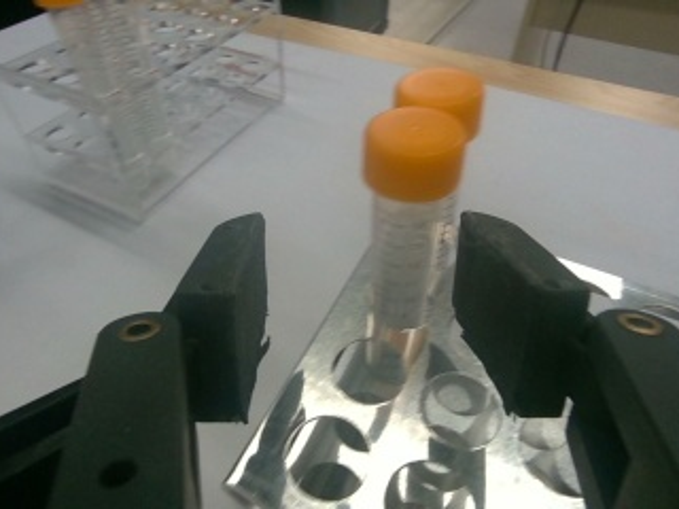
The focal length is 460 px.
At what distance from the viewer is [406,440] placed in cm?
10.4

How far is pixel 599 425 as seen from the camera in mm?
68

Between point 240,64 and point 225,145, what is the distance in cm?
6.2

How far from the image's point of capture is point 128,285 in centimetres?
22.6

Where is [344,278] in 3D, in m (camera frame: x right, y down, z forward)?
(0.003, 0.012, 0.232)

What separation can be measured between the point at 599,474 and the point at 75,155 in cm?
26.3

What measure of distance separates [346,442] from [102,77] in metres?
0.203

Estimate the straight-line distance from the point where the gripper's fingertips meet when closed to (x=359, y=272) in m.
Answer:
0.025

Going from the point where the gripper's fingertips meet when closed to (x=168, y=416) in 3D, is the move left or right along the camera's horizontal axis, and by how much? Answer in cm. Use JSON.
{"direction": "left", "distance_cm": 2.6}

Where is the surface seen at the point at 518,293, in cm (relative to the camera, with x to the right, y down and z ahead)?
(3.0, 0.7, 7.9)

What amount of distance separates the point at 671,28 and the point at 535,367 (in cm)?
151.2

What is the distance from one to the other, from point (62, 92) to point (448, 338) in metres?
0.205

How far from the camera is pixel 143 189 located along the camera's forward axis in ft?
0.868

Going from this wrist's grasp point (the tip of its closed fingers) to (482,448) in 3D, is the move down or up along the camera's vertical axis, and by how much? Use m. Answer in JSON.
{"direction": "down", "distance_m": 0.036}

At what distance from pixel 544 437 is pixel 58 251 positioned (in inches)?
9.52

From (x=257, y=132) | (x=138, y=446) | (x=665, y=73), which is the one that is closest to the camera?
(x=138, y=446)

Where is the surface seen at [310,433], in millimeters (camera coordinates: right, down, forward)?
(-7, 41, 105)

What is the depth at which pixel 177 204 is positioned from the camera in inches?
10.52

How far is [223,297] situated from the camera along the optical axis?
73 mm

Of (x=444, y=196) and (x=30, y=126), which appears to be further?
(x=30, y=126)

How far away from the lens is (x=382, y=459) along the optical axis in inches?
3.96

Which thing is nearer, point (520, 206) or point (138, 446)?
point (138, 446)

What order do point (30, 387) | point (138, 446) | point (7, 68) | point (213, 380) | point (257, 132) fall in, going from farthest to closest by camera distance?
1. point (257, 132)
2. point (7, 68)
3. point (30, 387)
4. point (213, 380)
5. point (138, 446)

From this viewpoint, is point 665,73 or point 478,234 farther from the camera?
point 665,73

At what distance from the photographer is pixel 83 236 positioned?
24.9 centimetres

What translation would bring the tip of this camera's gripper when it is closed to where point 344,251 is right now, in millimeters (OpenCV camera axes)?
(-3, -8, 132)

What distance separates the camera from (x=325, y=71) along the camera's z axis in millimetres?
384
